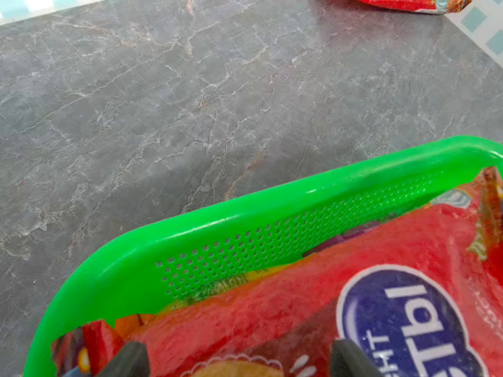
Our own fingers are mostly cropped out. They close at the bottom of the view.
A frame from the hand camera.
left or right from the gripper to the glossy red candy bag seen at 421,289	right
